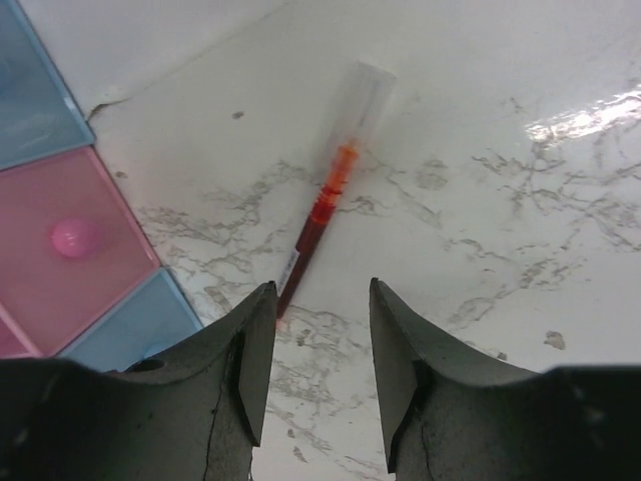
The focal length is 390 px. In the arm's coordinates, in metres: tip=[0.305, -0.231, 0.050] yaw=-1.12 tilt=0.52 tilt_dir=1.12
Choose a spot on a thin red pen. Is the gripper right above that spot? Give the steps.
Thin red pen: pixel (375, 82)
Where the gripper would land: (350, 246)
Gap right in the image ≈ 0.008 m
Gap up in the image ≈ 0.070 m
Image right, in the arm's axes = (cos(yaw), sin(yaw)) = (cos(-1.12), sin(-1.12)) = (0.436, -0.900)
Image up, in the arm's axes = (-sin(yaw), cos(yaw)) = (0.900, 0.436)
Move = gap right × image right + gap up × image up = 0.008 × (0.436, -0.900) + 0.070 × (0.900, 0.436) = (0.066, 0.023) m
Goal = tip + move = (0.305, -0.231) + (0.066, 0.023) = (0.371, -0.208) m
Length of the move = √(0.066² + 0.023²) = 0.070 m
Lined up (within 0.02 m)? 0.070 ≥ 0.02, so no
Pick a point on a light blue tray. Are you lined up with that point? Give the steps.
Light blue tray: pixel (43, 124)
Where the gripper would land: (350, 246)
Gap right in the image ≈ -0.135 m
Gap up in the image ≈ 0.052 m
Image right, in the arm's axes = (cos(yaw), sin(yaw)) = (cos(-1.12), sin(-1.12)) = (0.436, -0.900)
Image up, in the arm's axes = (-sin(yaw), cos(yaw)) = (0.900, 0.436)
Move = gap right × image right + gap up × image up = -0.135 × (0.436, -0.900) + 0.052 × (0.900, 0.436) = (-0.012, 0.144) m
Goal = tip + move = (0.305, -0.231) + (-0.012, 0.144) = (0.293, -0.087) m
Length of the move = √((-0.012)² + 0.144²) = 0.144 m
Lined up (within 0.02 m)? 0.144 ≥ 0.02, so no
